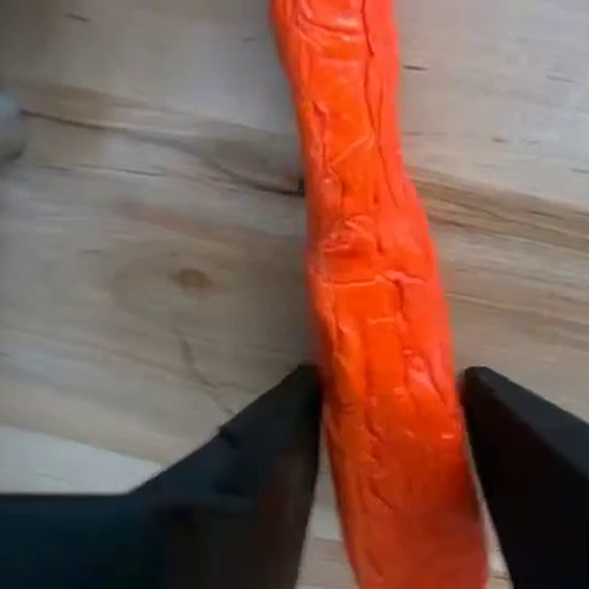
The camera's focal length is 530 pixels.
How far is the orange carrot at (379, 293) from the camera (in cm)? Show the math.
Physical size ≈ 2.0 cm
Endpoints: (311, 305), (440, 283)
Size in the image = √((440 − 311)² + (305 − 283)²) = 131 px
Depth = focal length × physical size ÷ size in the image = 530 × 2.0 ÷ 131 = 8.1 cm
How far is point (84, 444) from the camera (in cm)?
11.8
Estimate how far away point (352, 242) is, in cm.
7.9
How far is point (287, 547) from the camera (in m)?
0.074
